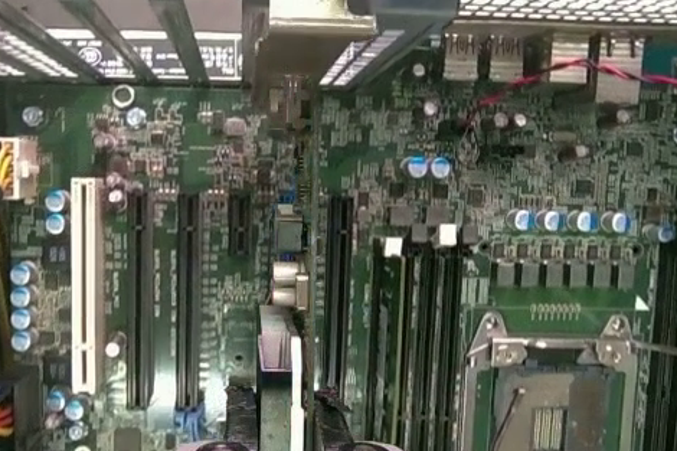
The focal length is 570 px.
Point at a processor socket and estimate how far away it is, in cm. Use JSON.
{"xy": [546, 418], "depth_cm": 24.4}
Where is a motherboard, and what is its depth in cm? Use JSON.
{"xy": [231, 169], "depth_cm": 23.3}
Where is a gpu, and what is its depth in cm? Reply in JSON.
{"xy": [281, 427], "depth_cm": 13.2}
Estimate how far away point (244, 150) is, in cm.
23.3
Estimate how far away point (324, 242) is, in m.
0.23
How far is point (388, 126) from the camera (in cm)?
23.3
